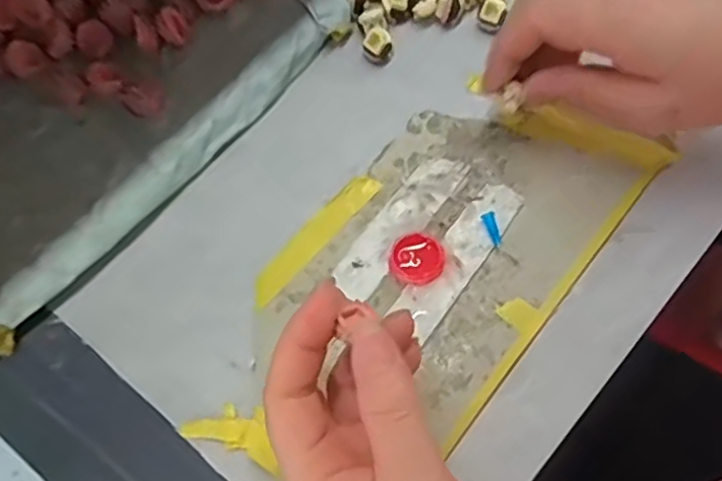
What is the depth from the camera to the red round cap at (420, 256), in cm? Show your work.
Opposite edges: (388, 258), (446, 258)
Physical size across the line of sight ≈ 2.9 cm
Apparent size = 446 - 388 = 58 px
Focal length ≈ 620 px
Distance = focal length * physical size / apparent size = 620 * 2.9 / 58 = 31.0 cm
